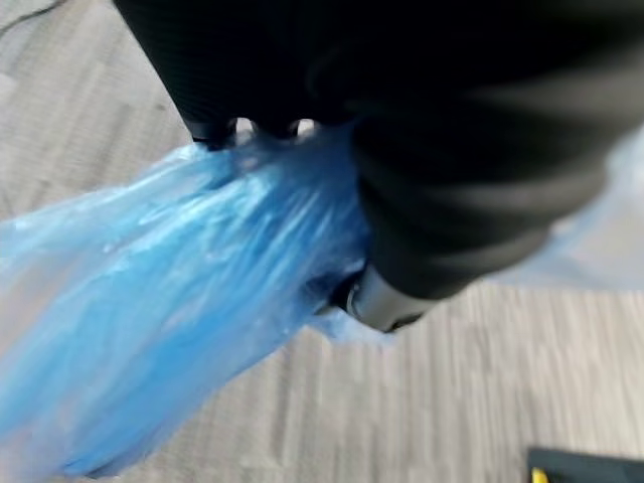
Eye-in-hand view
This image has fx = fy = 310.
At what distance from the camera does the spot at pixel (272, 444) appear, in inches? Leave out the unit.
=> 24.9
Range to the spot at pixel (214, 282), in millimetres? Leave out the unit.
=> 93
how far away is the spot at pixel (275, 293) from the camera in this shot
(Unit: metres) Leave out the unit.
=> 0.102
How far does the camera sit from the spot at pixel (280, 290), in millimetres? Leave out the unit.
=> 103
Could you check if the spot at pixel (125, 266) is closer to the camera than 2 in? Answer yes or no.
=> No.
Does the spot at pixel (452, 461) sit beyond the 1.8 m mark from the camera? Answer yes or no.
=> No.
